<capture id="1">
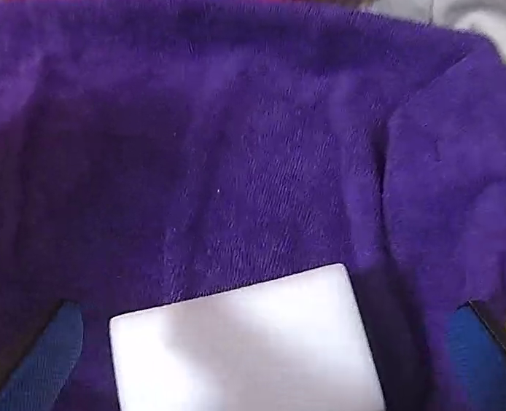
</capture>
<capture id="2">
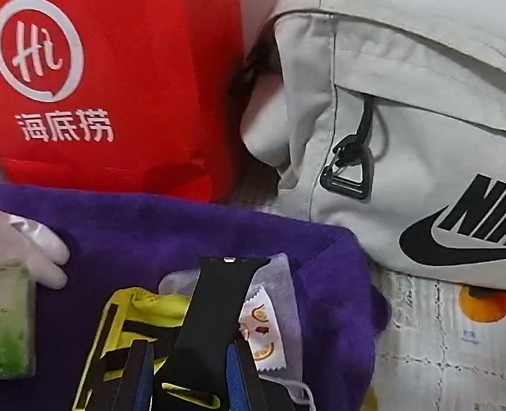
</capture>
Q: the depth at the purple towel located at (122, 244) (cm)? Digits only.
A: 27.4
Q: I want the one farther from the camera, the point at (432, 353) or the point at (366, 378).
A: point at (432, 353)
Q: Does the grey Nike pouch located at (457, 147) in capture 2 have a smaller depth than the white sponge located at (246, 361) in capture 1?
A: no
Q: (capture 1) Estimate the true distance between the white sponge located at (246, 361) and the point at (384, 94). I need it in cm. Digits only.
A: 13.0
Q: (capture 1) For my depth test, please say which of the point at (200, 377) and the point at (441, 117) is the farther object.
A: point at (441, 117)
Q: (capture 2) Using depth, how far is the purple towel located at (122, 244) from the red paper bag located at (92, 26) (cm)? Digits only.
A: 16.3
